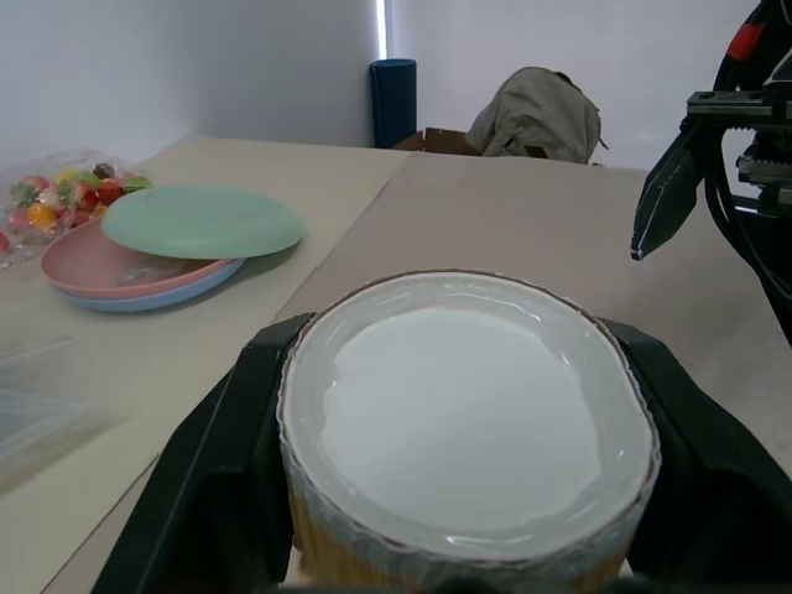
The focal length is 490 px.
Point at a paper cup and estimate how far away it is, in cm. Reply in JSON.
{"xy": [468, 433], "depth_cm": 6.3}
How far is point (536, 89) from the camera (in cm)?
108.6
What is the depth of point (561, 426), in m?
0.063
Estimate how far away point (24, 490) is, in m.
0.286
